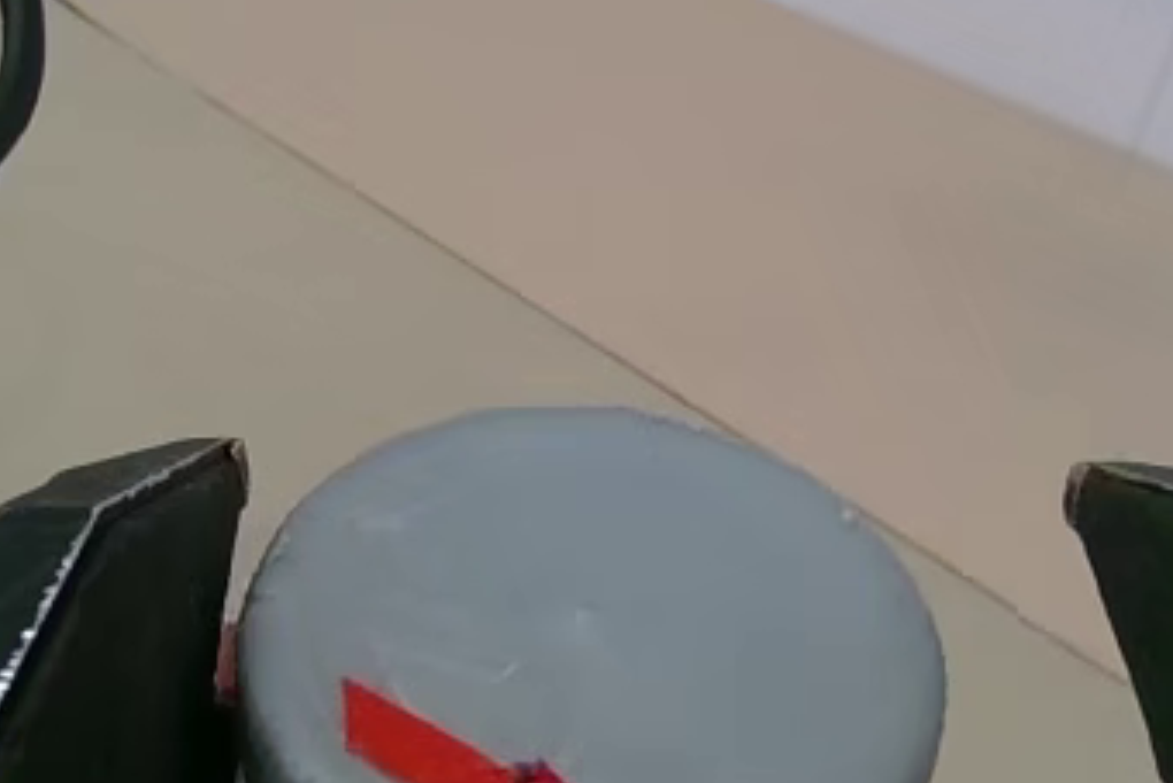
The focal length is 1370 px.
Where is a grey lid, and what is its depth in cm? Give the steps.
Position in the image: (619, 598)
Opposite edges: (246, 710), (940, 710)
Span in pixels = 940 − 246 = 694 px
Real span ≈ 4.1 cm
Distance = focal length × real span / span in pixels = 1370 × 4.1 / 694 = 8.1 cm
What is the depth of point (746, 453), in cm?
10.0
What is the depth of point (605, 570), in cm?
8.9
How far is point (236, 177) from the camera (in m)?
0.492
